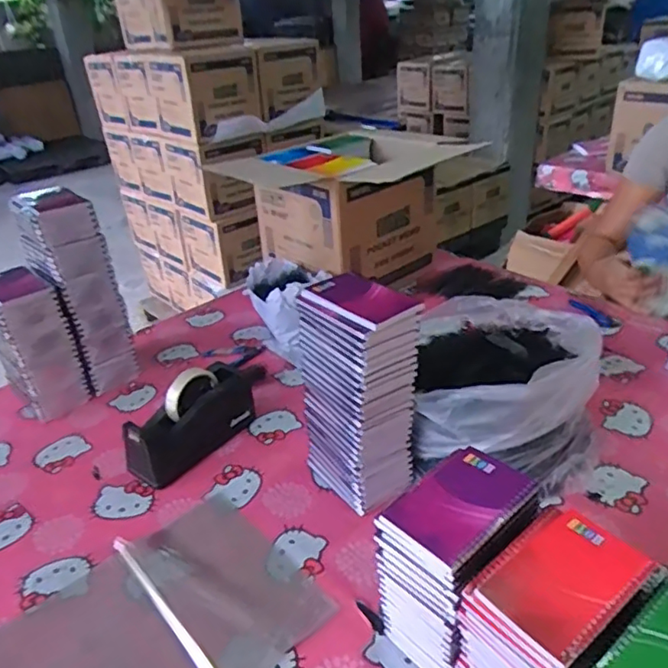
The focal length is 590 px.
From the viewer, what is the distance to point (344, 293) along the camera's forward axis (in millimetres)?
742

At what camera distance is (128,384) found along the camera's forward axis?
43.69 inches

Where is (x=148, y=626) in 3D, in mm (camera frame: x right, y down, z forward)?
(-208, 328, 661)

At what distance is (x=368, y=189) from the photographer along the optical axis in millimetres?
1202

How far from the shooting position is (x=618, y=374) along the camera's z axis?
104.5cm

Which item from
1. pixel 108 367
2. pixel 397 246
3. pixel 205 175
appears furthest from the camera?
pixel 205 175

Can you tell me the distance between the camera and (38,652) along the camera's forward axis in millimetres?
646

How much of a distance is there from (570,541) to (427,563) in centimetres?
12.4

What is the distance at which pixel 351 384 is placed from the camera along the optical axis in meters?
0.694

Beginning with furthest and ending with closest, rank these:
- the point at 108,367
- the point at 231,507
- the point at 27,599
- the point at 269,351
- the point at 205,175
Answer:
the point at 205,175, the point at 269,351, the point at 108,367, the point at 231,507, the point at 27,599

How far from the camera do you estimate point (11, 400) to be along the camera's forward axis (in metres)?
1.068

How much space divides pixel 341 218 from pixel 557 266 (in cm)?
179.4

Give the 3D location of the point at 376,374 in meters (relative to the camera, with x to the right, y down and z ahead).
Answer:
(0.050, 0.047, 0.691)

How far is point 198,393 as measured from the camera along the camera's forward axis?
0.893 meters

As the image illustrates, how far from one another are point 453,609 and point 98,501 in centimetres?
55.7

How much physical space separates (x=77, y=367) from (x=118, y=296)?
0.479ft

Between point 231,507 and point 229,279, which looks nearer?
point 231,507

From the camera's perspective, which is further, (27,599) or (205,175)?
(205,175)

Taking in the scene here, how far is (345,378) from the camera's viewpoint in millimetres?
699

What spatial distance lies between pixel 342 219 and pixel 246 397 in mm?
452

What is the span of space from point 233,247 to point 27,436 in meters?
1.749

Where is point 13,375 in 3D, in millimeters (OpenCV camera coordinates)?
(-577, 75, 1062)

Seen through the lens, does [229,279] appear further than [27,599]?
Yes
